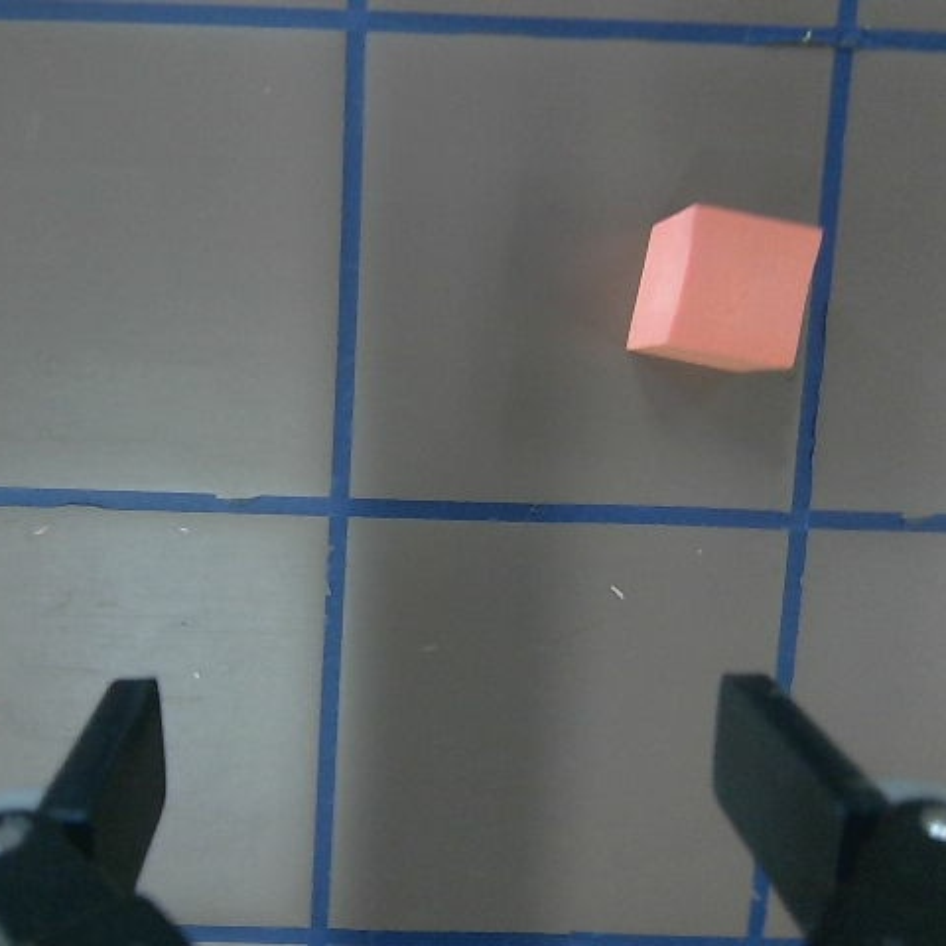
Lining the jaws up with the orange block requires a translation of 0.14 m to the right and 0.07 m up.
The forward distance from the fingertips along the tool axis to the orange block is 0.27 m.
